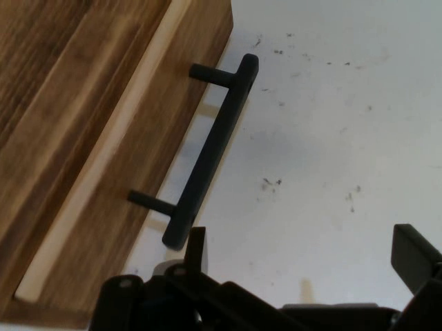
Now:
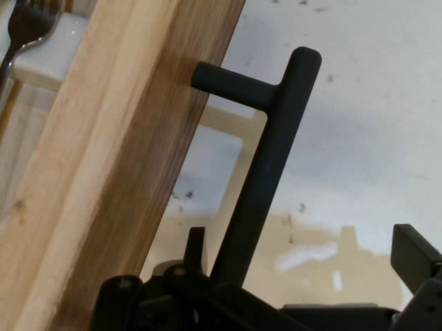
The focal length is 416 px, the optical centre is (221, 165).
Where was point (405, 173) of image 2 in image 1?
[426, 165]
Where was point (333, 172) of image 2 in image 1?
[377, 165]
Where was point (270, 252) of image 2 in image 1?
[337, 217]
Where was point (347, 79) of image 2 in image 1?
[382, 108]
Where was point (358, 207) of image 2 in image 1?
[396, 187]
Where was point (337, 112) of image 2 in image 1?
[377, 128]
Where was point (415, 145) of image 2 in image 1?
[432, 147]
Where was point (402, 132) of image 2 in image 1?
[423, 139]
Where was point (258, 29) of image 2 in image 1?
[320, 80]
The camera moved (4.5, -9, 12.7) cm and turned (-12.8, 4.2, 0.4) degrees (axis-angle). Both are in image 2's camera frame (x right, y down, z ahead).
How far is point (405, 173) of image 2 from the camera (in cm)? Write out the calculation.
In image 1: (426, 165)
Lens distortion: small
With the camera's turn undone = (426, 165) rotated by (12.8, -4.2, -0.4) degrees = (394, 71)
Parallax in y = 71 - 173 = -102 px
Pixels from centre = 71 - 165 = -94 px
Depth = (focal length · move down - pixels from centre · move ahead) / parallax = (416 · (-9) - (-94) · 12.7) / (-102) = (-3744 - (-1193.8)) / (-102) = -2550.2 / (-102) = 25.0 cm
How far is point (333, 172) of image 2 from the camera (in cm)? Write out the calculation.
In image 1: (377, 165)
Lens distortion: small
With the camera's turn undone = (377, 165) rotated by (12.8, -4.2, -0.4) degrees = (346, 71)
Parallax in y = 71 - 172 = -101 px
Pixels from centre = 71 - 165 = -94 px
Depth = (focal length · move down - pixels from centre · move ahead) / parallax = (416 · (-9) - (-94) · 12.7) / (-101) = (-3744 - (-1193.8)) / (-101) = -2550.2 / (-101) = 25.2 cm
